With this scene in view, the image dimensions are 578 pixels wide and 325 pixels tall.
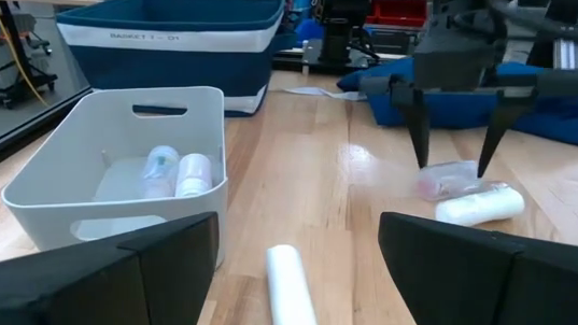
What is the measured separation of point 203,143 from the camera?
39.2cm

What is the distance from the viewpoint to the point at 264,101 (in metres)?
0.553

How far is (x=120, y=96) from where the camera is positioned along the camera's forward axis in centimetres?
35.3

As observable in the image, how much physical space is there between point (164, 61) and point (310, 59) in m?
0.324

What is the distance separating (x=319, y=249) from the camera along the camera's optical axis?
0.285 metres

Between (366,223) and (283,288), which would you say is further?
(366,223)

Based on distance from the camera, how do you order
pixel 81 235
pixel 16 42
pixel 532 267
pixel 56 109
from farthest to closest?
pixel 16 42 → pixel 56 109 → pixel 81 235 → pixel 532 267

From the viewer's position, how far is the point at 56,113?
1.489 feet

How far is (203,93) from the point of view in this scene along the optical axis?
14.38 inches

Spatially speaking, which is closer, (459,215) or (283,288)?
(283,288)

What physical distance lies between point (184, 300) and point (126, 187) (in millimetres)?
296

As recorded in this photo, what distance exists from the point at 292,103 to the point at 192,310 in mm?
482

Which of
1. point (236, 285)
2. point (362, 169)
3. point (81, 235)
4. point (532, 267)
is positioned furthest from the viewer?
point (362, 169)

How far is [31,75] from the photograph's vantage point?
8.375 ft

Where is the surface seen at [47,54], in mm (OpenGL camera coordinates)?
(-2226, 998, -3090)

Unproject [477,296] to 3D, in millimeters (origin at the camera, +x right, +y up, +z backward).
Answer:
(36, -26, -68)

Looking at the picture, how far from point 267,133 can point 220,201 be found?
9.32 inches

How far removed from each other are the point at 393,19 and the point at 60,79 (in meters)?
3.262

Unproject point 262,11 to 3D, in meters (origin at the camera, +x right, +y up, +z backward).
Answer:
(-0.050, 0.277, -0.641)

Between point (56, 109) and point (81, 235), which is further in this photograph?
point (56, 109)

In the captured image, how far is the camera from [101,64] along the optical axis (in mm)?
451

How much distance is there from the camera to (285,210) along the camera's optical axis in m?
0.326

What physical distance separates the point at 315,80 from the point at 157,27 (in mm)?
314
